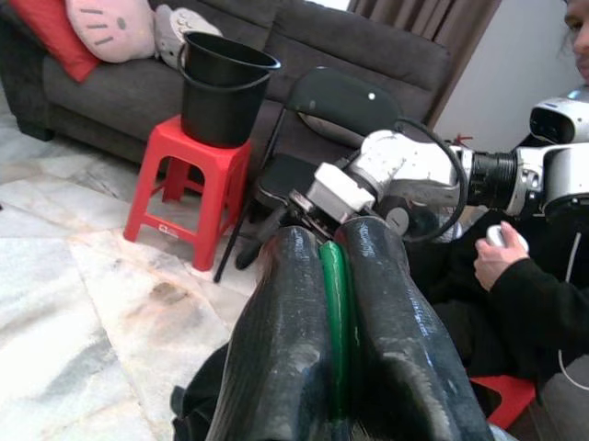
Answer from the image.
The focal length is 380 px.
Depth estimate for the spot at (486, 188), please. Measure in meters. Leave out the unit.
0.378
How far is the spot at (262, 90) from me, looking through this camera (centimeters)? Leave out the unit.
112.2
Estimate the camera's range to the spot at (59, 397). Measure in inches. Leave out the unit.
33.0
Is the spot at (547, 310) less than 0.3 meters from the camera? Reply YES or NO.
NO.
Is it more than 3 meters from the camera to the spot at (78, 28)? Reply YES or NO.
NO.
